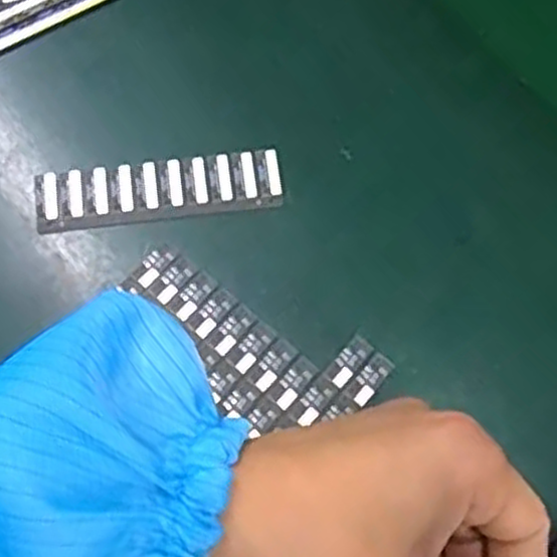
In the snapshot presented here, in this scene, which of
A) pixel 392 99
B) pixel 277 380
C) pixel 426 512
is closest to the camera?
pixel 426 512

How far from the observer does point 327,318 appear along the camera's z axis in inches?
12.06

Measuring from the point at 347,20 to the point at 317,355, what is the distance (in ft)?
0.528

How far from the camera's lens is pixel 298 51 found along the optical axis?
35.0cm

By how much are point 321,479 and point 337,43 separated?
211 millimetres

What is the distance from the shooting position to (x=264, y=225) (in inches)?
12.61

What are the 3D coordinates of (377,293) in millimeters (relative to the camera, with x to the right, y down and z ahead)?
(39, 6, 311)

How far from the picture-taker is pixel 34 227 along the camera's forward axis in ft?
1.028

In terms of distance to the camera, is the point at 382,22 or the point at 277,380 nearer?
the point at 277,380

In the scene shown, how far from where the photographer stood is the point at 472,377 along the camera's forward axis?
30.4 centimetres

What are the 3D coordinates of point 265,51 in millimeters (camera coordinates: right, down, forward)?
(-6, -101, 346)

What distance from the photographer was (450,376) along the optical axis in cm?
30.3

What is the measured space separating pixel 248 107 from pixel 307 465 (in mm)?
170

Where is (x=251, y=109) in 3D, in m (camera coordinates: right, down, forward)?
(-0.011, -0.073, 0.334)

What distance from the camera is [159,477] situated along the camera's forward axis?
0.679 ft

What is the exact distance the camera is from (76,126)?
0.329 meters

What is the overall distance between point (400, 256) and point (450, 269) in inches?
0.81

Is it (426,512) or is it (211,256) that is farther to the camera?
(211,256)

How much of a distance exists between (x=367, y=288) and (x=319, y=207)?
39 millimetres

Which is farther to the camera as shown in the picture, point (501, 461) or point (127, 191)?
point (127, 191)

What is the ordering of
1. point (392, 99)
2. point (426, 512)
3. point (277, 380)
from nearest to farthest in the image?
point (426, 512) < point (277, 380) < point (392, 99)

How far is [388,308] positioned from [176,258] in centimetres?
8.6

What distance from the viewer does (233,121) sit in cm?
33.1
